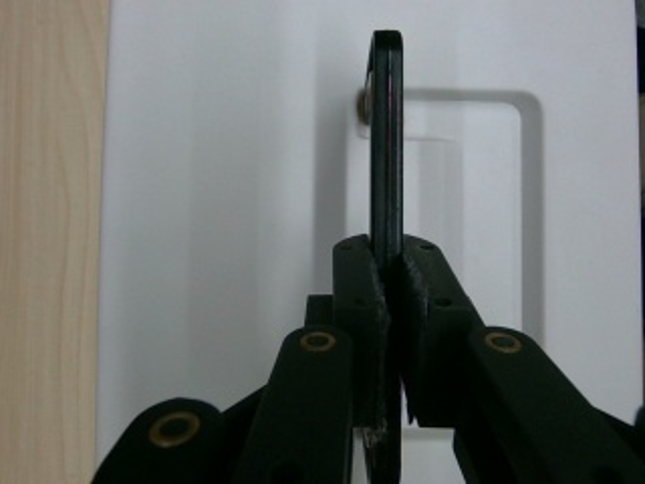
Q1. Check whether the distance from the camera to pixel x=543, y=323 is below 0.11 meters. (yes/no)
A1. No

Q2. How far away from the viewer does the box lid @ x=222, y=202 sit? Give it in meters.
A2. About 0.155 meters

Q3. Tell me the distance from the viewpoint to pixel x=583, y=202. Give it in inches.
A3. About 6.2 inches

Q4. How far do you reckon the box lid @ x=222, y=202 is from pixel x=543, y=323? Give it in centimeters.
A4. About 12.6 centimeters

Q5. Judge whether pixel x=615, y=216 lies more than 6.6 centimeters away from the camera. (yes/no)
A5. Yes

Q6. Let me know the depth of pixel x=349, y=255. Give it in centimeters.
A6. About 9.6 centimeters

